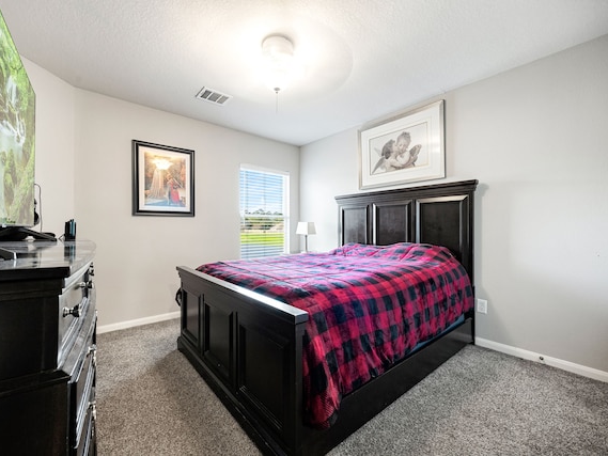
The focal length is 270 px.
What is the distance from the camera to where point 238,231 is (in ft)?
13.1

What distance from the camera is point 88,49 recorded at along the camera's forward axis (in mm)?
2142

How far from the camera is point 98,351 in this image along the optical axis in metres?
2.35

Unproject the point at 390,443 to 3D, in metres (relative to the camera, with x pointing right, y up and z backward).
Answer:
(0.45, -1.12, -1.45)

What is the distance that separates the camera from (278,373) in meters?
1.32

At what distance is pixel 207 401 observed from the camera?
5.75 ft

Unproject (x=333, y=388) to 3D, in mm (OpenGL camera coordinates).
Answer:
(133, -735, -1265)

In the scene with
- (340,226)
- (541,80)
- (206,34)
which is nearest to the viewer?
(206,34)

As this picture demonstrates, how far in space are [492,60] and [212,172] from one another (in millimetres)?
3228

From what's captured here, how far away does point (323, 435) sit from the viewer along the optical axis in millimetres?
1330

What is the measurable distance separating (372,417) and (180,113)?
364cm

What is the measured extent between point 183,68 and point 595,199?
3.54 metres

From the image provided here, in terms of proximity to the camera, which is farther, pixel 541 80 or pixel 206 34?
pixel 541 80

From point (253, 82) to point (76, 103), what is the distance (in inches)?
72.6

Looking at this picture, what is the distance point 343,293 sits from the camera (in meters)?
1.54

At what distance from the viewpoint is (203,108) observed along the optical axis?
3.22 m

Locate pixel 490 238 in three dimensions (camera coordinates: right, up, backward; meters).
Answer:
(1.78, -0.10, -2.70)

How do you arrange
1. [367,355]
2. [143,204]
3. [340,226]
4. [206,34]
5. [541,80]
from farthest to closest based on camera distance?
[340,226] → [143,204] → [541,80] → [206,34] → [367,355]

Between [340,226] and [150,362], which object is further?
[340,226]

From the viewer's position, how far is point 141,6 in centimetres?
175

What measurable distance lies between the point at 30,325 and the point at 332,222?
153 inches

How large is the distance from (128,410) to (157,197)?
229 cm

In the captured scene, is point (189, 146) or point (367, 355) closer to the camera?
point (367, 355)
